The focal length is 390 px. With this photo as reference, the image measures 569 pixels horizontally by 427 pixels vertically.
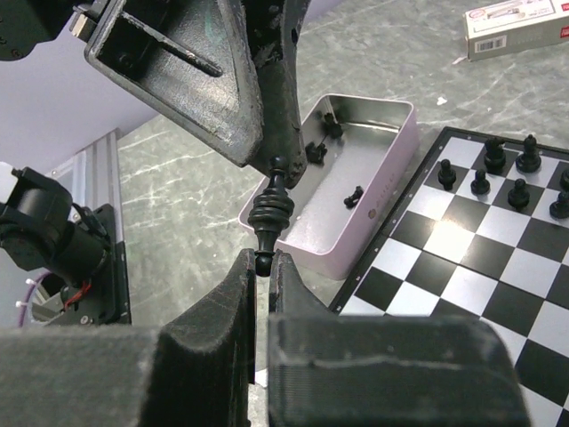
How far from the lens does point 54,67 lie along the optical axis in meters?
0.600

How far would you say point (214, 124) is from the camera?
14.0 centimetres

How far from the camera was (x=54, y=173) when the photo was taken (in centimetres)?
70.4

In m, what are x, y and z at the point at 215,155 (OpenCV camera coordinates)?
(-0.098, -0.083, 0.551)

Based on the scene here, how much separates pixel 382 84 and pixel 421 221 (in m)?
0.232

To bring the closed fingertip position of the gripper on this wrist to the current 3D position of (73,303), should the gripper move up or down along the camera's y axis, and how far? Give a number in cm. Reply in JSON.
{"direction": "down", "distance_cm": 9.3}

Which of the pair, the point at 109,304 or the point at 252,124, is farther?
the point at 109,304

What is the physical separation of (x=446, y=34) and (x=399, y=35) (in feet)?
0.216

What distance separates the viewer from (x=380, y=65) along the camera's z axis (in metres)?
0.525

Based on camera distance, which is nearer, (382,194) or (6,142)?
(382,194)

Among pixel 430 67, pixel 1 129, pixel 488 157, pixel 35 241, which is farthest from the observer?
pixel 1 129

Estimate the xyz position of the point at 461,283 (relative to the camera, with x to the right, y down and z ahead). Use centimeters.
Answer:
(14.1, 5.5, 30.5)

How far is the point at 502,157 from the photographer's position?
34.8 cm

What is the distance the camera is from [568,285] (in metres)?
0.275

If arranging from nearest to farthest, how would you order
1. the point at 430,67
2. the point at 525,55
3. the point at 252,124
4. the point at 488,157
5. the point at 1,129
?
the point at 252,124
the point at 488,157
the point at 525,55
the point at 430,67
the point at 1,129

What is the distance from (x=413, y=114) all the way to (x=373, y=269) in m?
0.166

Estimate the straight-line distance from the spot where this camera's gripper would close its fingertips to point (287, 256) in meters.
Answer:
0.019

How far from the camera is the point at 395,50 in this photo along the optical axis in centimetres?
53.1

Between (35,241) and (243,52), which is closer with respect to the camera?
(243,52)

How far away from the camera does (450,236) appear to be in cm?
33.1

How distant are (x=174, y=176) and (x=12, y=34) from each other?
0.338 metres

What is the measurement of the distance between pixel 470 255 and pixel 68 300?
456mm

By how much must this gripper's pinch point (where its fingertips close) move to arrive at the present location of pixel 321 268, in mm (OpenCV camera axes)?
(39, 32, 206)

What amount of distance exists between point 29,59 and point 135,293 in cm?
40.8

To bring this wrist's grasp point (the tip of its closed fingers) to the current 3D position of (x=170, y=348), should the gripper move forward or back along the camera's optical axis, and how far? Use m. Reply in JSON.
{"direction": "back", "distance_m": 0.111}

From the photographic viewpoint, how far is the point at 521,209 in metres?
0.320

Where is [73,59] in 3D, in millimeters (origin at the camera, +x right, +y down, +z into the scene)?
(-333, -243, 602)
